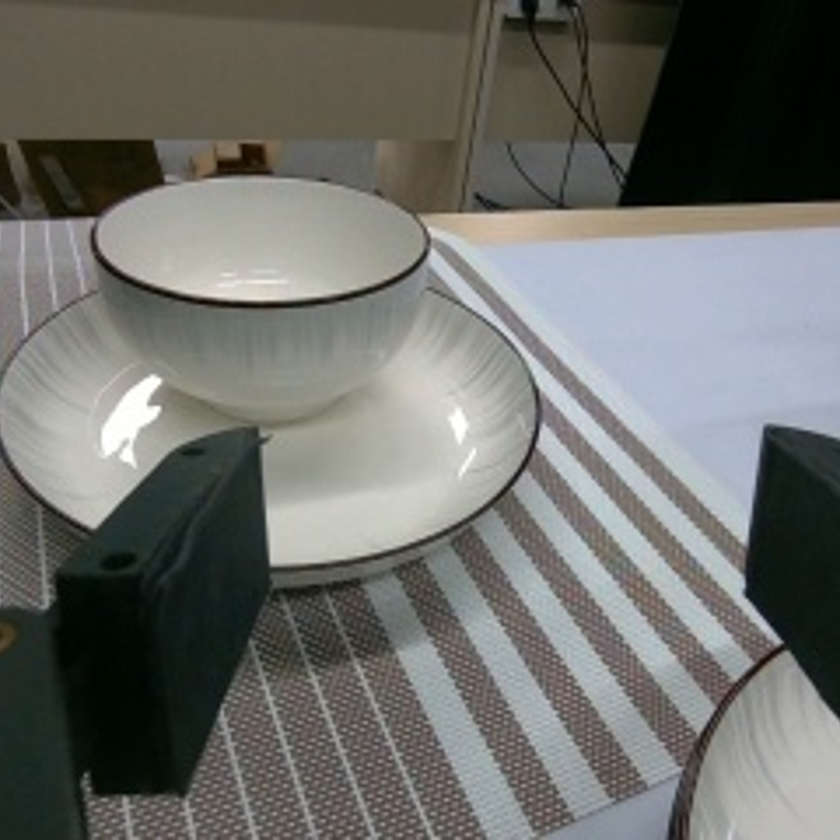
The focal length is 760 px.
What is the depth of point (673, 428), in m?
0.329
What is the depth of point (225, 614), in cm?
8.3
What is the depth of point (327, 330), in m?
0.233
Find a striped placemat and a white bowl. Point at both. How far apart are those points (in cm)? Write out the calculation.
Striped placemat: pixel (477, 691), depth ≈ 21.3 cm
White bowl: pixel (260, 271), depth ≈ 31.0 cm
Offset across the image ≈ 16.1 cm
Depth offset = 31.0 - 21.3 = 9.7 cm
Distance = √(offset across the image² + depth offset²) = √(16.1² + 9.7²) = 18.8 cm
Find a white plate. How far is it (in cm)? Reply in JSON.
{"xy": [383, 470], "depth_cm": 27.2}
